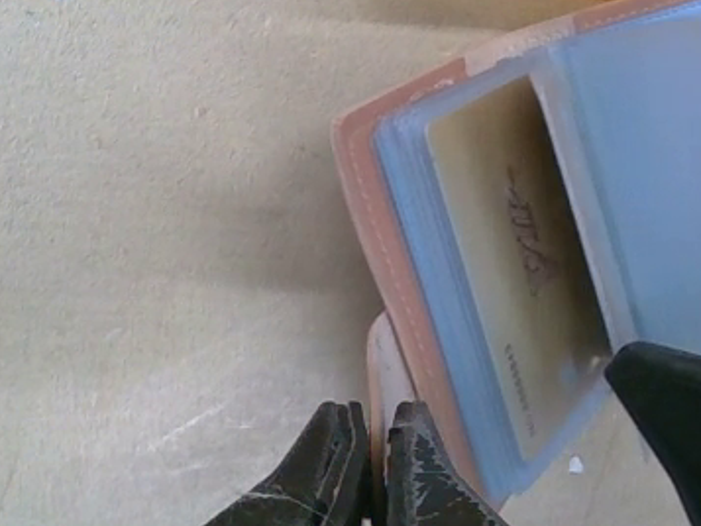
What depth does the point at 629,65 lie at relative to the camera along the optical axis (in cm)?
18.5

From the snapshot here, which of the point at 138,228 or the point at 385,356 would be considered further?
the point at 138,228

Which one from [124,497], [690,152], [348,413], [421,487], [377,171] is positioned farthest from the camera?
[124,497]

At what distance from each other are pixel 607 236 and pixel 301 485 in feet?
0.363

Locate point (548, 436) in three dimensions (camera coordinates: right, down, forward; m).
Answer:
(0.047, 0.041, 0.194)

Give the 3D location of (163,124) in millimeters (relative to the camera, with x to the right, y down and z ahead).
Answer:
(-43, -32, 202)

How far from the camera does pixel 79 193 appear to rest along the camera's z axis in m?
0.199

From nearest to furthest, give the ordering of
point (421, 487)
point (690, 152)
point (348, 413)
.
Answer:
point (421, 487), point (348, 413), point (690, 152)

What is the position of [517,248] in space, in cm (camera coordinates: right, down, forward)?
(3.8, -0.3, 18.8)

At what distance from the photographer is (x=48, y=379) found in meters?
0.202

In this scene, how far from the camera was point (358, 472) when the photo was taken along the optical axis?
10.8cm

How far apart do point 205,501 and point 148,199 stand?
0.256ft

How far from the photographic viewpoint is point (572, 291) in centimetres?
20.0

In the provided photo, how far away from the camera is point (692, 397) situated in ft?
0.520

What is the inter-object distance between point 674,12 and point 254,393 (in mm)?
137

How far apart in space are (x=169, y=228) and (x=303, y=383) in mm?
52

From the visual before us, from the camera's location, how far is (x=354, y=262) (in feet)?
0.723

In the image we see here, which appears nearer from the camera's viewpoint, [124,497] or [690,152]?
[690,152]

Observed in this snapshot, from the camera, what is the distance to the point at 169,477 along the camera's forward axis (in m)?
0.214

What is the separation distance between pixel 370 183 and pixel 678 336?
83 mm

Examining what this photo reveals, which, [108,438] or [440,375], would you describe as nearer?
[440,375]

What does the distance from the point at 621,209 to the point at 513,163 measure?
2.7cm

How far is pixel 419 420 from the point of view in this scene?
5.12 inches
